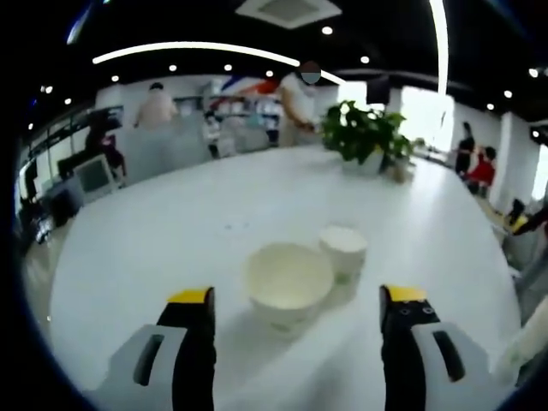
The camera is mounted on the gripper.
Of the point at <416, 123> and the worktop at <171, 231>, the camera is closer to the worktop at <171, 231>.
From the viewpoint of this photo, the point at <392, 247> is 29cm away.
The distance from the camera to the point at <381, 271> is 24cm.
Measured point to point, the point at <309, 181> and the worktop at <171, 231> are 43cm apart.
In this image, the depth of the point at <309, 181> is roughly 58cm.
